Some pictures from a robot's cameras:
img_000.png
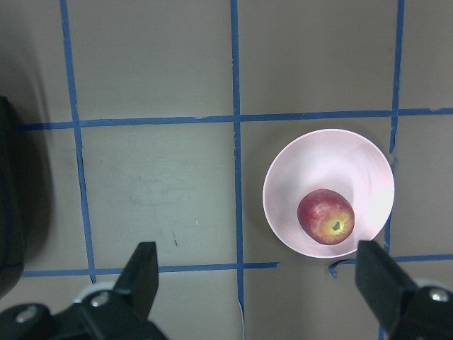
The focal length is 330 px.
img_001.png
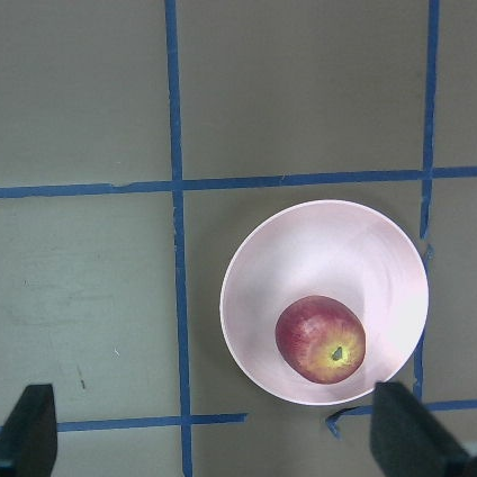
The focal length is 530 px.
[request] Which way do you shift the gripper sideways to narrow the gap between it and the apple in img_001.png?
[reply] right
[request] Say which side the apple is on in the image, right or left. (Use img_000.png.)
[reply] right
